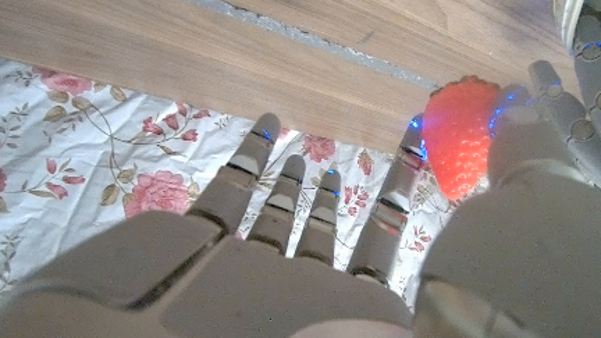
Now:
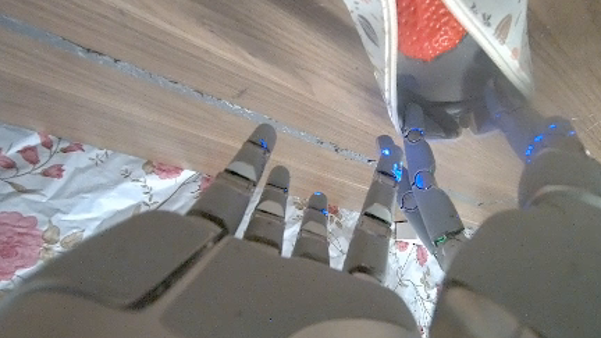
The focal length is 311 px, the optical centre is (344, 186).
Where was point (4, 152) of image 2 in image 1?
[154, 120]
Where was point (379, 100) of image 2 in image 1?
[525, 23]
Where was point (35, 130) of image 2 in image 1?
[173, 99]
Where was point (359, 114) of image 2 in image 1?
[492, 46]
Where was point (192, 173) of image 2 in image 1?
[297, 133]
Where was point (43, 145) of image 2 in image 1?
[180, 113]
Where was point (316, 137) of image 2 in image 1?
[433, 80]
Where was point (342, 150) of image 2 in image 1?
hidden
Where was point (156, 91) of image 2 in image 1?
[286, 45]
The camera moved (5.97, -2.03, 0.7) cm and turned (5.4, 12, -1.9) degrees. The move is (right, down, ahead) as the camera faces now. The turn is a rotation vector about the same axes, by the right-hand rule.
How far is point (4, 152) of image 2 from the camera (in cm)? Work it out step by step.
Match in image 1: (154, 120)
Lens distortion: small
Without the rotation = (154, 120) rotated by (-5.4, -12, 1.9) degrees = (57, 133)
Parallax in x = 57 − 4 = 53 px
Pixels from centre = 57 − 344 = -287 px
Depth = (focal length × move right − pixels from centre × move ahead) / parallax = (311 × 5.97 − (-287) × 0.7) / 53 = (1856.67 − (-200.9)) / 53 = 2057.57 / 53 = 38.8 cm
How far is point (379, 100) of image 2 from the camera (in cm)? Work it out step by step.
Match in image 1: (525, 23)
Lens distortion: small, but non-square pixels can throw off triangulation
Depth by eye ≈ 28.4 cm
